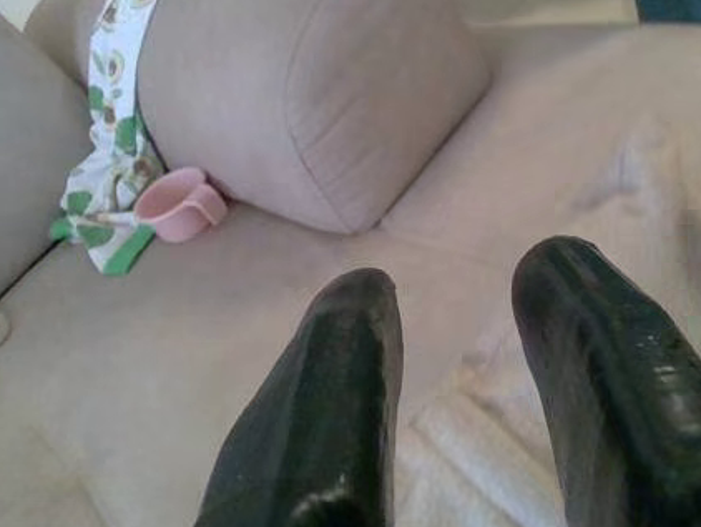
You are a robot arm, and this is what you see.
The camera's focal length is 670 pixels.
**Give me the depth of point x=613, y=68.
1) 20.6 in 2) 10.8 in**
1)

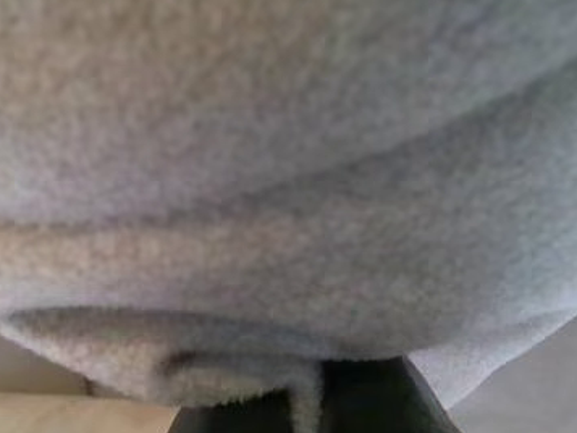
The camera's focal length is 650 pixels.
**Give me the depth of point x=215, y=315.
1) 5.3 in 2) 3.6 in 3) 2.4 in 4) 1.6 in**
3)

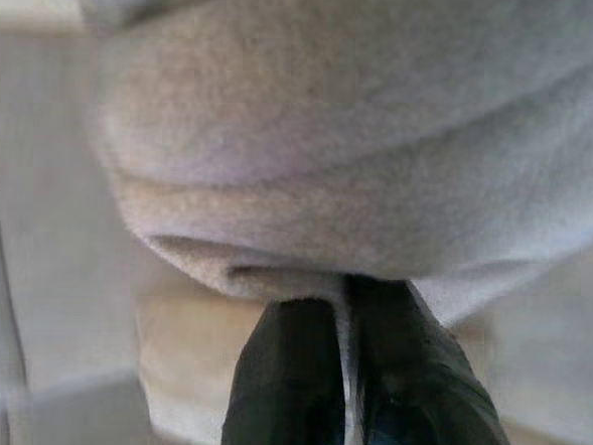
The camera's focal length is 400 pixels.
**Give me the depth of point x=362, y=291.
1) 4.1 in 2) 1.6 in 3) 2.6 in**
3)

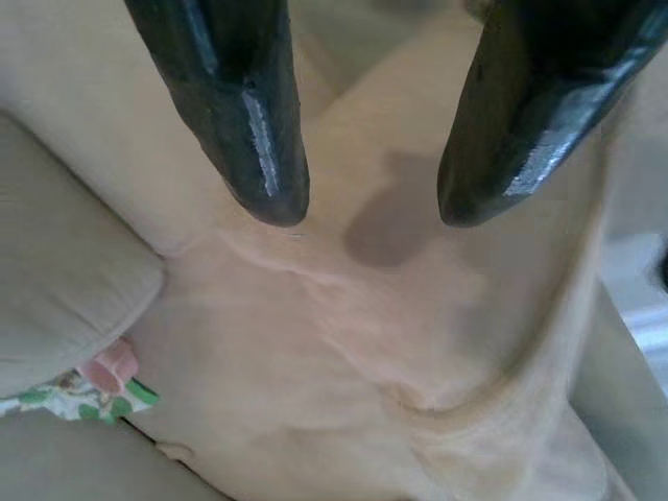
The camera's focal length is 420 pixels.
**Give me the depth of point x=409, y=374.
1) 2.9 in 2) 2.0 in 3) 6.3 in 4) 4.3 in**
3)

